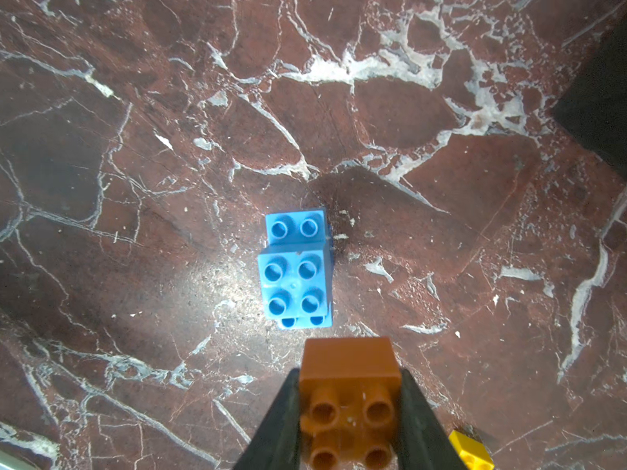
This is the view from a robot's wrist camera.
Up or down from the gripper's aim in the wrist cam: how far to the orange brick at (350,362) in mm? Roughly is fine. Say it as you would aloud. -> Fifteen millimetres up
